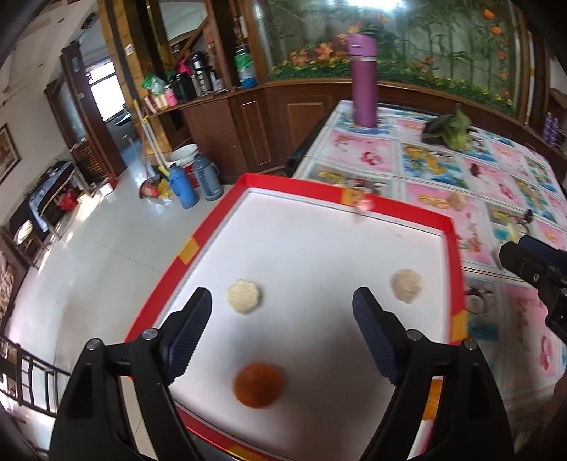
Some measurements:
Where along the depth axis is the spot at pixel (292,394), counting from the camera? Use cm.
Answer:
approx. 12.8cm
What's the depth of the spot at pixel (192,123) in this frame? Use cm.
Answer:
approx. 134.1cm
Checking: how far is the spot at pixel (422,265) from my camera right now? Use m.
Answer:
approx. 0.186m
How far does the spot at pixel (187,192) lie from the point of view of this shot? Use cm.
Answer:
approx. 150.0cm
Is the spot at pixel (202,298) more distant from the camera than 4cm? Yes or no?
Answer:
yes
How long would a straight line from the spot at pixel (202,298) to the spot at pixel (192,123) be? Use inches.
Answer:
approx. 63.4in
